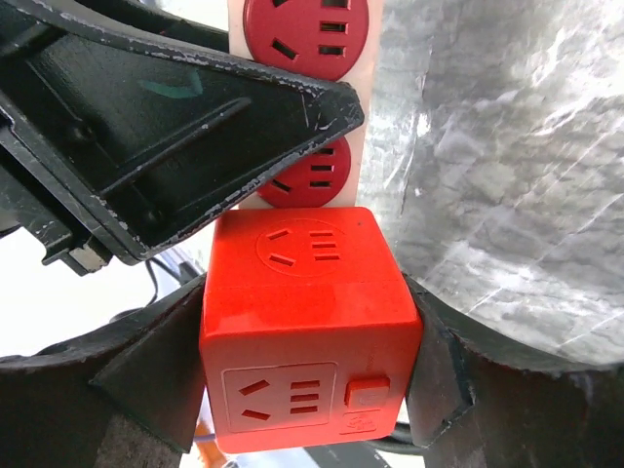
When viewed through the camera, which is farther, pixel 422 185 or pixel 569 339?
pixel 422 185

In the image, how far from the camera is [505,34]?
0.148m

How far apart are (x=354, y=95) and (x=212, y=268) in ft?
0.218

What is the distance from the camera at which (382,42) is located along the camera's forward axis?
19.1 centimetres

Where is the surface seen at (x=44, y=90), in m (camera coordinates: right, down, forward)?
(-0.070, -0.036, 0.097)

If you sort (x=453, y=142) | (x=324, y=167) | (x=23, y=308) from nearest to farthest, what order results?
1. (x=324, y=167)
2. (x=453, y=142)
3. (x=23, y=308)

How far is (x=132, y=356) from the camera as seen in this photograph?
0.069 metres

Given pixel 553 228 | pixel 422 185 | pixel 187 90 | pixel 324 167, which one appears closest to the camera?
pixel 187 90

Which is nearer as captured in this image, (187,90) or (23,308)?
(187,90)

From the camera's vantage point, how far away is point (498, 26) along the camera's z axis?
0.149 metres

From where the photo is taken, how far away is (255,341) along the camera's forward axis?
9.2 cm

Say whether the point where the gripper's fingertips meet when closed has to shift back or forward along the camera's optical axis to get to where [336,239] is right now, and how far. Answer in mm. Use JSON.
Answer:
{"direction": "back", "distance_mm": 27}

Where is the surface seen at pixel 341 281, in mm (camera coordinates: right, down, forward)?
(6, 14, 107)

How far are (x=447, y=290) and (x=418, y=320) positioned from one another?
0.126 m

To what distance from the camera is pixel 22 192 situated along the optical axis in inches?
4.03

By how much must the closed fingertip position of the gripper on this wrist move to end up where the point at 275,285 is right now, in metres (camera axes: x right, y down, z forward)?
(-0.007, -0.004, -0.045)

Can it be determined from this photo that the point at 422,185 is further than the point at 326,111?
Yes

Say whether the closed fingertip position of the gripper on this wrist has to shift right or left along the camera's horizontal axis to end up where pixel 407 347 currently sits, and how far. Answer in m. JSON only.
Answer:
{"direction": "right", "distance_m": 0.023}

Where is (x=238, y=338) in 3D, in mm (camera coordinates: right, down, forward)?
(-19, 25, 91)

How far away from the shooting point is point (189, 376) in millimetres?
82

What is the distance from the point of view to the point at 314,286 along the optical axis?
0.105 meters

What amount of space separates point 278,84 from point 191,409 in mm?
87

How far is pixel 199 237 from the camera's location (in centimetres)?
50.0

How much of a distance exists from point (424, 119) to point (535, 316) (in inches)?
4.26

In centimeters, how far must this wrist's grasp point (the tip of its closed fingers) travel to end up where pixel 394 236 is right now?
9.8

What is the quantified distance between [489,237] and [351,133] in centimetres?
9.8
